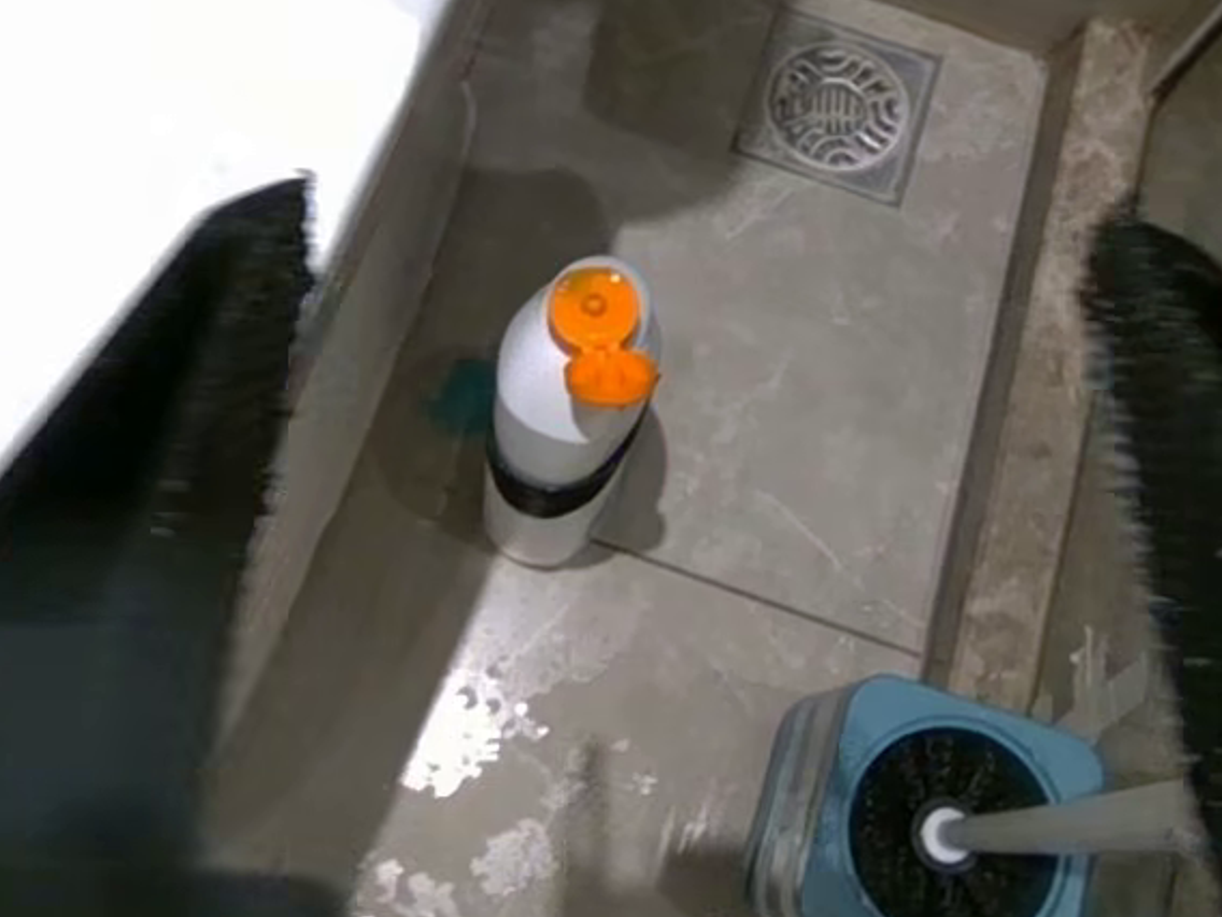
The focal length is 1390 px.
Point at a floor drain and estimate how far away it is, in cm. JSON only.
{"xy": [840, 106], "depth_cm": 81.5}
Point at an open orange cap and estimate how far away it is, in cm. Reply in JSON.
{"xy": [597, 308], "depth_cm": 47.4}
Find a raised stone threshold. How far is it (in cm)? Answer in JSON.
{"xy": [1016, 435], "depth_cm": 70.2}
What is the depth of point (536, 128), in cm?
79.4
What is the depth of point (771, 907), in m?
0.57
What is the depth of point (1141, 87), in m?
0.78
